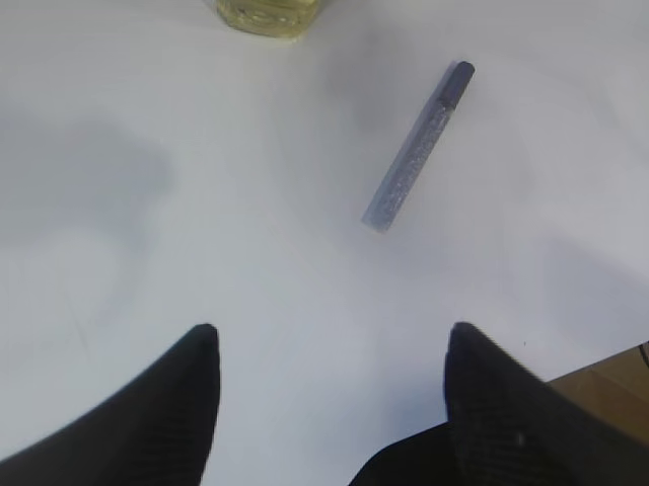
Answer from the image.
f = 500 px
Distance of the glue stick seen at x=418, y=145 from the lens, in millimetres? Approximately 338 mm.
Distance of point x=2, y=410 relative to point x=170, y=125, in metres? Approximately 0.191 m.
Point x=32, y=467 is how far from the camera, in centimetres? About 6.5 cm.
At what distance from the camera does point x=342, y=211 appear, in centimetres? The depth is 33.4 cm.
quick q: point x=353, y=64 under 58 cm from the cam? Yes
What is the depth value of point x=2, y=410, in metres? I'd say 0.287 m.
